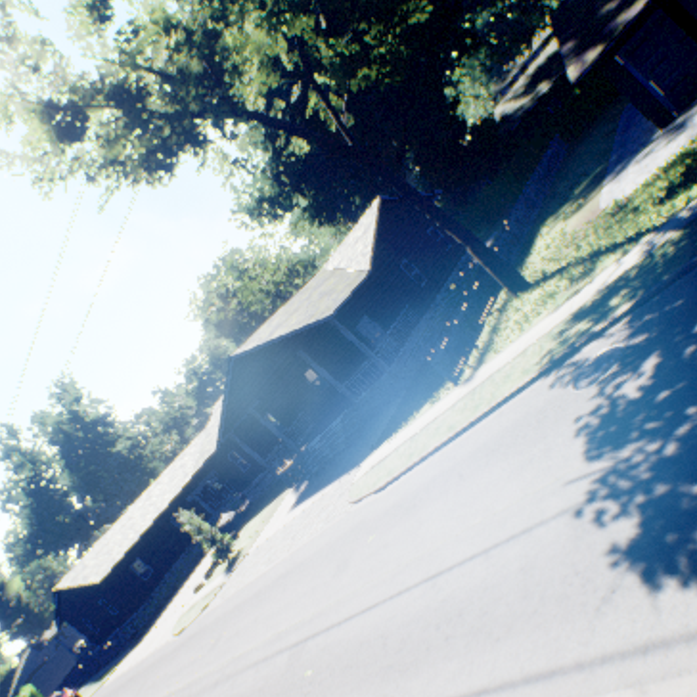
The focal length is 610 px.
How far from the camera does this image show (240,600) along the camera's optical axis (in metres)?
21.8

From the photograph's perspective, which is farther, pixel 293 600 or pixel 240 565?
pixel 240 565

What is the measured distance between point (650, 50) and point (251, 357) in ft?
62.2

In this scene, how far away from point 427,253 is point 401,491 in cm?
2035

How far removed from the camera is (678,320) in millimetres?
10541

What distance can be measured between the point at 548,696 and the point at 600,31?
2217 centimetres

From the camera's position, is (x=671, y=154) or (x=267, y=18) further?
(x=671, y=154)

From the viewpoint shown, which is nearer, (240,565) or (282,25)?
(282,25)

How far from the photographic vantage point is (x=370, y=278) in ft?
98.5

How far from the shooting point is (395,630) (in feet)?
33.2

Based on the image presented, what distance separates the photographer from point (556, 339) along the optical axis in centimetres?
1458

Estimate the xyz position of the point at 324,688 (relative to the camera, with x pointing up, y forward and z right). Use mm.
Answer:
(-6201, 10611, -448)

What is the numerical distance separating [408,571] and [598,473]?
4.40 metres

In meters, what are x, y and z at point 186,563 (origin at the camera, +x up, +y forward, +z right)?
(-18.25, 49.42, -13.69)

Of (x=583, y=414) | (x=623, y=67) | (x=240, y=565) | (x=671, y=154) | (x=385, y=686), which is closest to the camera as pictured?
(x=385, y=686)

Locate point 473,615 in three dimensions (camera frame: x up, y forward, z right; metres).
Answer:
(-3.84, 8.56, 1.78)

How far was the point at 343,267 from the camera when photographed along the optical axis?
107ft

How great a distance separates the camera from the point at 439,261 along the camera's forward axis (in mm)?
34278

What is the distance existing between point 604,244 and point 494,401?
623 centimetres

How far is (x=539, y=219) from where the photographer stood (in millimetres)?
31009

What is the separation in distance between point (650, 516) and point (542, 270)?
1498cm

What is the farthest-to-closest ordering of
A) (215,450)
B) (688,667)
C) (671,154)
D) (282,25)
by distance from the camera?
(215,450)
(671,154)
(282,25)
(688,667)

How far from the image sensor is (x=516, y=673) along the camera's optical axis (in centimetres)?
694
